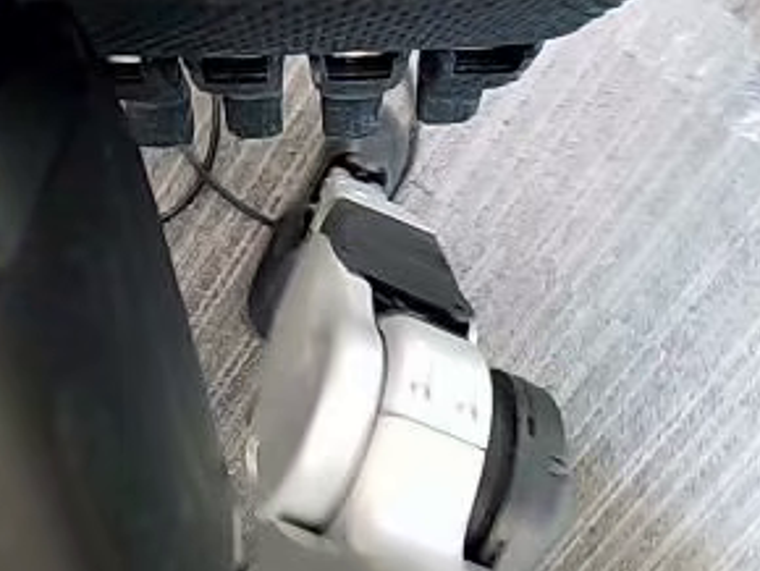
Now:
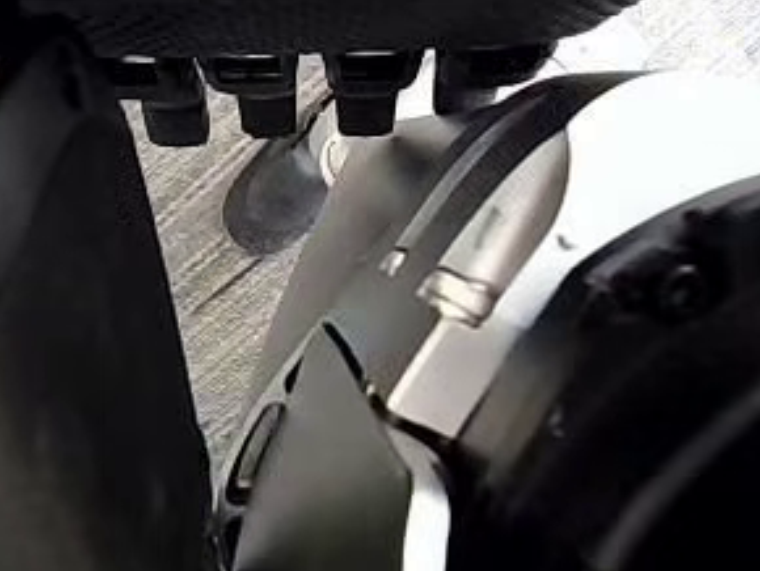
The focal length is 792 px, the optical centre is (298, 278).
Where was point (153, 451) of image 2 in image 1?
on the gripper
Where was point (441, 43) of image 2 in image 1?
on the gripper
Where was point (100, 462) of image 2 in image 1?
on the gripper
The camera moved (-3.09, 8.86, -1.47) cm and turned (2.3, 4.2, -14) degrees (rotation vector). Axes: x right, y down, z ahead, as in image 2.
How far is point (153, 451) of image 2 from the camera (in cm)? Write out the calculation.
Match in image 1: it moves with the camera, so can't triangulate
Depth ≈ 7.0 cm
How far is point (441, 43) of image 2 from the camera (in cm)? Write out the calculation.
Match in image 1: it moves with the camera, so can't triangulate
Depth ≈ 8.8 cm
